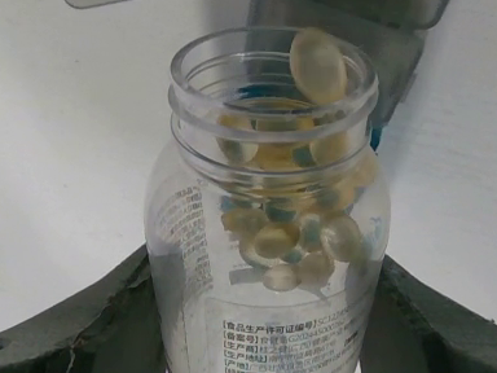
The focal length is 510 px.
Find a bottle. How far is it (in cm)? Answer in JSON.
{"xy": [267, 202], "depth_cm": 8.9}
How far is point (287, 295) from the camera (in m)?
0.095
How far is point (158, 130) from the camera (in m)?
0.196
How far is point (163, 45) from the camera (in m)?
0.163
